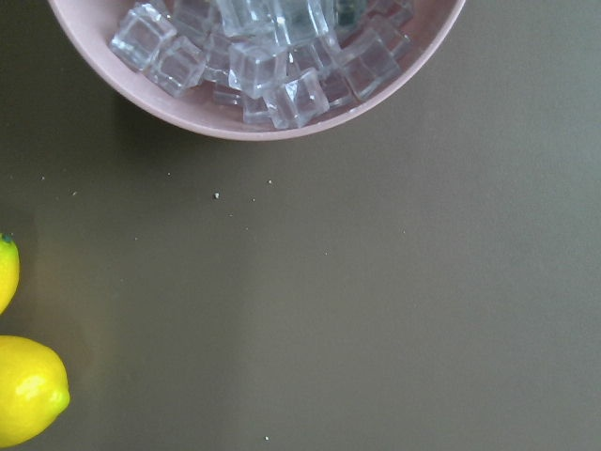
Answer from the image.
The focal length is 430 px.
Comparing point column 275, row 81 and point column 351, row 200, the smaller distance from the camera belongs to point column 275, row 81.
The real-world distance between point column 445, row 166 and point column 351, row 200 is approximately 66 mm.
Point column 445, row 166 sits 291 mm from the camera.
Point column 387, row 234 has a depth from the camera of 298 mm.
The vector from point column 387, row 234 to point column 474, row 299 has a length of 76 mm.
From the lens, point column 502, row 112 is about 286 mm away.
Point column 425, row 229 appears at a camera distance of 296 mm.
